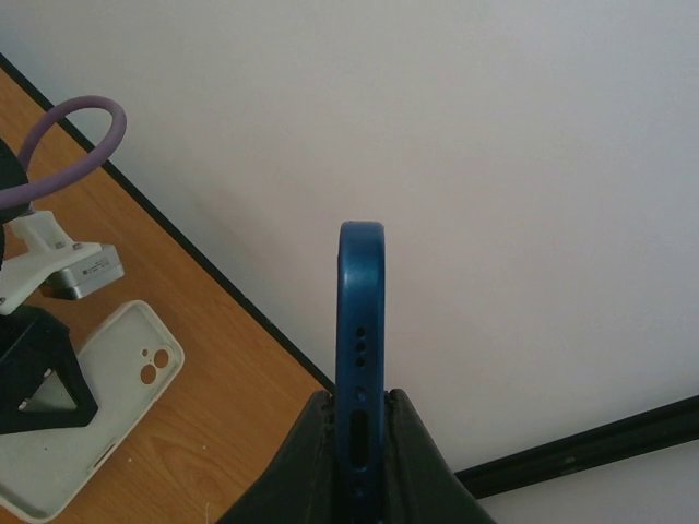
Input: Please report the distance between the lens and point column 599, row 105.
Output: The depth of point column 599, row 105 is 357 millimeters.
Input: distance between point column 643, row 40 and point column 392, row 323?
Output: The distance from point column 643, row 40 to point column 392, row 323 is 363 millimeters.
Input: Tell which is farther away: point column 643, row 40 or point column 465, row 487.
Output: Of point column 643, row 40 and point column 465, row 487, the one sitting further away is point column 465, row 487.
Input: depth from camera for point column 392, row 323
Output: Seen from the camera, point column 392, row 323 lies at a depth of 526 millimeters.
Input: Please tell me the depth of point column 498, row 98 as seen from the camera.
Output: Relative to the camera, point column 498, row 98 sits at a depth of 375 millimeters.
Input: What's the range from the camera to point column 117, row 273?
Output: The picture puts point column 117, row 273 at a depth of 299 millimeters.
